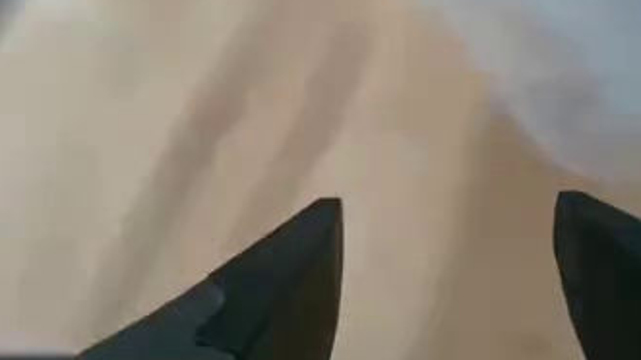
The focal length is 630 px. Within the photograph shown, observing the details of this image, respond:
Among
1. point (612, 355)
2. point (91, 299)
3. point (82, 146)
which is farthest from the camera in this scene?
point (82, 146)

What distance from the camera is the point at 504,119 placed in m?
0.18

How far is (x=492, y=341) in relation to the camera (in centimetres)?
15.2

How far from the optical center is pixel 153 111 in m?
0.20

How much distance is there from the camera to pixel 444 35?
194mm

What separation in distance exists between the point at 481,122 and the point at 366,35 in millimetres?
49

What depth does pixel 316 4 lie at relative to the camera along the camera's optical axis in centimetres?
21.1

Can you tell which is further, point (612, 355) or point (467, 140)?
point (467, 140)

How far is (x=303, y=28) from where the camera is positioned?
20.7 cm

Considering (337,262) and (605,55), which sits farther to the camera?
(605,55)

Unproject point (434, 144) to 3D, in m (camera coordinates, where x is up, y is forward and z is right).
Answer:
(0.010, 0.178, 0.033)

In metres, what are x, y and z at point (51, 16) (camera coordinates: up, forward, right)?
(0.059, 0.234, -0.096)

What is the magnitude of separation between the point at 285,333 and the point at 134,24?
0.18m

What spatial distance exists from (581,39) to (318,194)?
93 millimetres

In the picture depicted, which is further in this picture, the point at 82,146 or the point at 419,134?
the point at 82,146

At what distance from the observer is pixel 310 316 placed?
0.08m

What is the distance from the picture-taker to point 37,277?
187 millimetres

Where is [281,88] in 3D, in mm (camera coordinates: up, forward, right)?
(29, 198, -12)

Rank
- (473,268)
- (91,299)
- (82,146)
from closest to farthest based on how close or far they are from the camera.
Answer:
(473,268)
(91,299)
(82,146)

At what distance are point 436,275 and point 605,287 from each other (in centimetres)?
7.9

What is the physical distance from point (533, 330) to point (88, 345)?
0.11m

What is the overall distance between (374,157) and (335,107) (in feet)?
0.07

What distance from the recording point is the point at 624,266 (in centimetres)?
7.8
